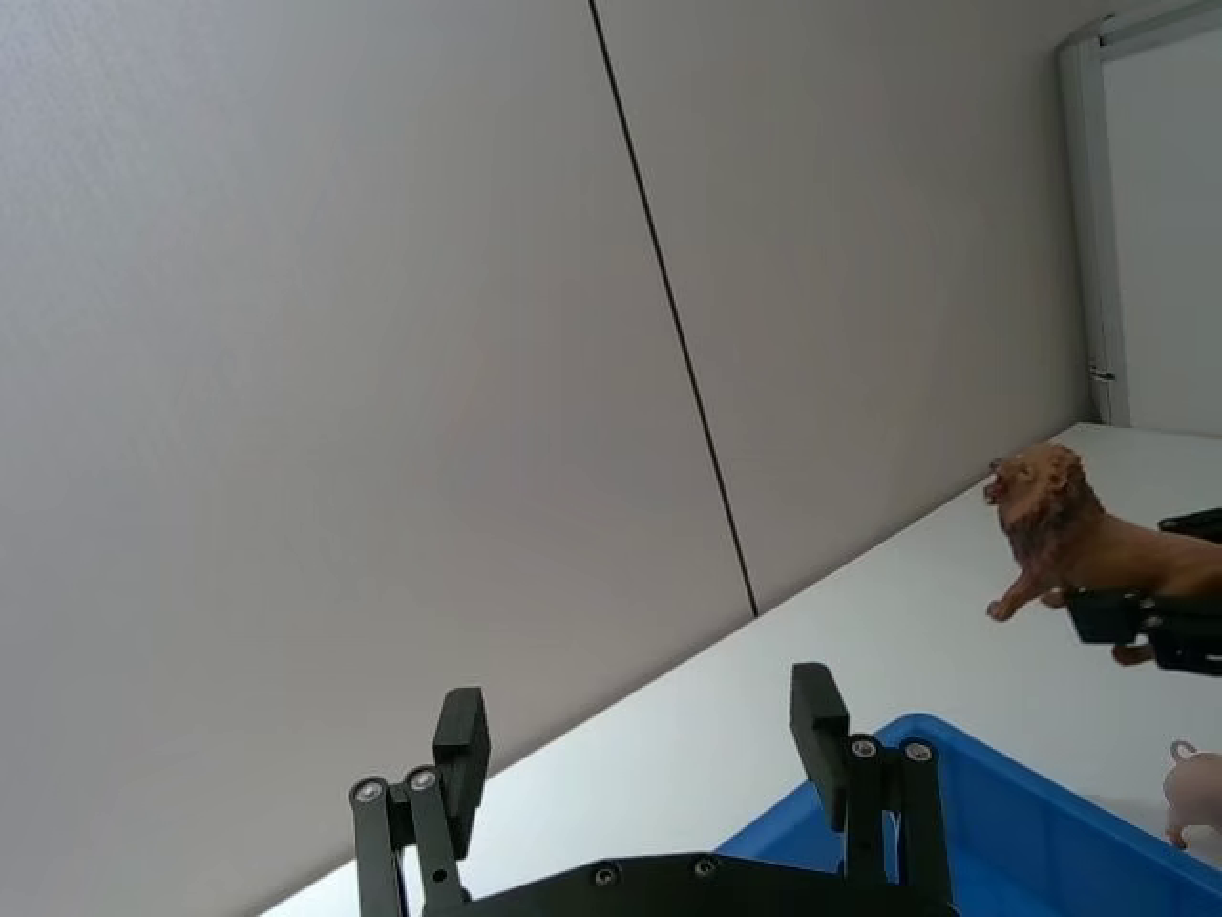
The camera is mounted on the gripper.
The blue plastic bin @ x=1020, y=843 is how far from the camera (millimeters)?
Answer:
323
